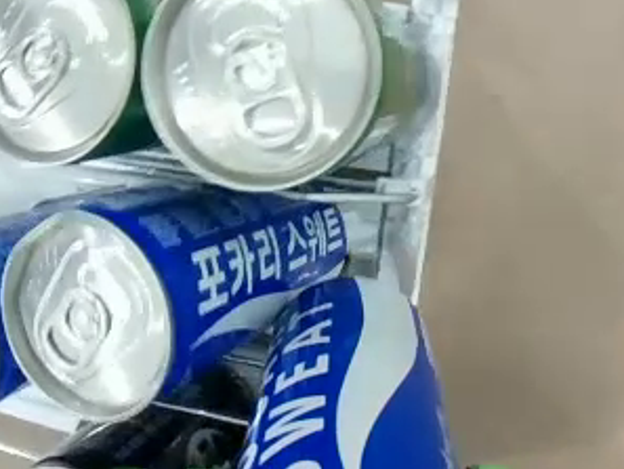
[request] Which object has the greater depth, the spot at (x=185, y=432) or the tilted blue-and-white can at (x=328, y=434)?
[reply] The spot at (x=185, y=432).
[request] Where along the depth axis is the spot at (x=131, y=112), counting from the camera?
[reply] 171 millimeters.
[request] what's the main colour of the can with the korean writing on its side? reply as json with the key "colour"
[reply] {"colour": "blue"}
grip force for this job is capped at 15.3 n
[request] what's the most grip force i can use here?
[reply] 15.3 n
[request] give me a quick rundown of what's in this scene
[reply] several drink cans are lying or tilted around a white rack with metal wires. two silver can tops are at the upper left, with blue and white cans below them and a dark can near the bottom. the right side is a plain brownish surface.
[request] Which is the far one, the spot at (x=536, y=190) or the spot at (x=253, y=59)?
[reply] The spot at (x=536, y=190).
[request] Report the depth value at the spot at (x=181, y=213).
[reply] 196 millimeters.
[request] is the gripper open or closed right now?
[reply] i can't tell, because the gripper's fingers aren't clearly in view.
